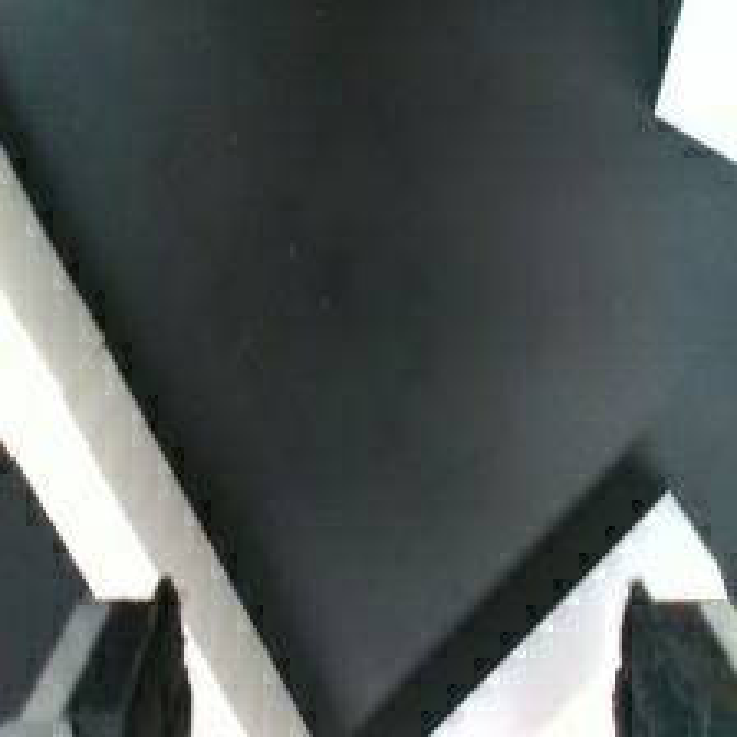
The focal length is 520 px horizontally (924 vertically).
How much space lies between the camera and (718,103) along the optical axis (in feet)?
0.55

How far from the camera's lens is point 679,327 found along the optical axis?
0.622 ft

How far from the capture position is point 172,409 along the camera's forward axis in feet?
0.64

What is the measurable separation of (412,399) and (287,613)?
0.236 feet

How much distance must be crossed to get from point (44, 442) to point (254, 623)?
0.09 m

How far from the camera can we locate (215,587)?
19.8 centimetres

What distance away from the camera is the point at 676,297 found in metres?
0.19

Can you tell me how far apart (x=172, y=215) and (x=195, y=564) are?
7.2 centimetres

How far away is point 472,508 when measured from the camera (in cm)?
20.2

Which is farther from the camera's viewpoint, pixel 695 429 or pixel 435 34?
pixel 695 429

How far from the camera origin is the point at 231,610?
0.20 meters

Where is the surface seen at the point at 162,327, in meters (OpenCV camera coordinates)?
(-0.076, -0.007, 0.189)

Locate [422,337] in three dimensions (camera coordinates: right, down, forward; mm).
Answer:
(18, -5, 190)

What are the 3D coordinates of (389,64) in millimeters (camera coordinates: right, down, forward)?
(5, -56, 172)

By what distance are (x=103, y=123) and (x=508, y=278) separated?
142 mm

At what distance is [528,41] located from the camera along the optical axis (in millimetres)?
171

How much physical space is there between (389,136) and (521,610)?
119 mm

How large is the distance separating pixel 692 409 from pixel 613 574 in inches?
1.78

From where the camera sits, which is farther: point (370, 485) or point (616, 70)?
point (370, 485)

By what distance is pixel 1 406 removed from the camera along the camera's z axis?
161 millimetres

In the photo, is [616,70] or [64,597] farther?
[64,597]
